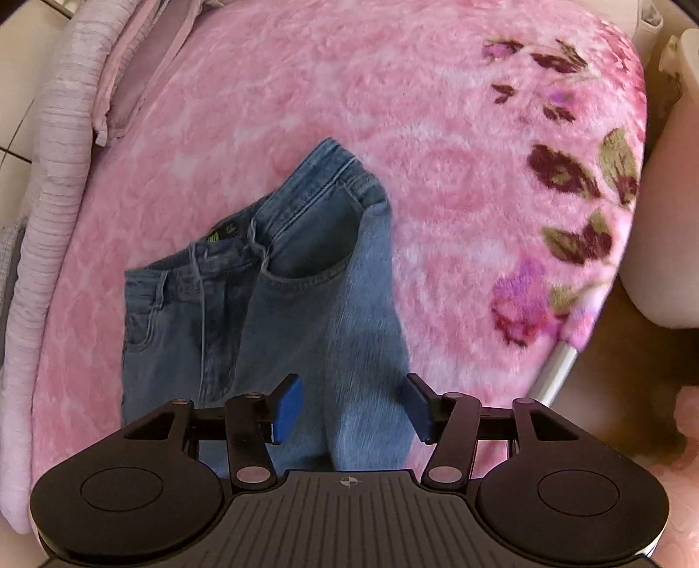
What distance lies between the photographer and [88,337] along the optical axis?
43.8cm

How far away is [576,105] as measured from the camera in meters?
0.205

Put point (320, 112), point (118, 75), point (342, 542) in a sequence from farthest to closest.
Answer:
point (118, 75) → point (320, 112) → point (342, 542)

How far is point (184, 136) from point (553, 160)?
1.625 feet

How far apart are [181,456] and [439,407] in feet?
0.246

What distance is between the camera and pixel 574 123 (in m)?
0.206

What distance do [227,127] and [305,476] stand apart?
453 mm

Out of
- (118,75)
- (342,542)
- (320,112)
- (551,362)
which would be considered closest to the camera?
(342,542)

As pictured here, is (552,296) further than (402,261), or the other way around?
(402,261)

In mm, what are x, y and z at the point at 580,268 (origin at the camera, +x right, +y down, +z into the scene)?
(172, -28, 198)

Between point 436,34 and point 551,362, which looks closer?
point 551,362

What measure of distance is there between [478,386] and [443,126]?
22.4 centimetres

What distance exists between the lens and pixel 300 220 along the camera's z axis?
0.245 m

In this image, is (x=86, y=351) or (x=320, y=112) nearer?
(x=320, y=112)

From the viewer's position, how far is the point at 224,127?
1.248ft

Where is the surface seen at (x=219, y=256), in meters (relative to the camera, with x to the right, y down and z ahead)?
(-0.119, -0.045, 0.281)

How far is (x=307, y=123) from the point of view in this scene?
320mm

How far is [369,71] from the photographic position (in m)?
0.300

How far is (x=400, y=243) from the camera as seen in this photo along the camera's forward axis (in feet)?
0.849

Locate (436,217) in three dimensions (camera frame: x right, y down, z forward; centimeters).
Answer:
(7.0, -7.0, 24.9)

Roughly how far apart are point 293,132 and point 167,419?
0.336 meters

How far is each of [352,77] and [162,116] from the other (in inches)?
15.23

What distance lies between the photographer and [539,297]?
8.23 inches
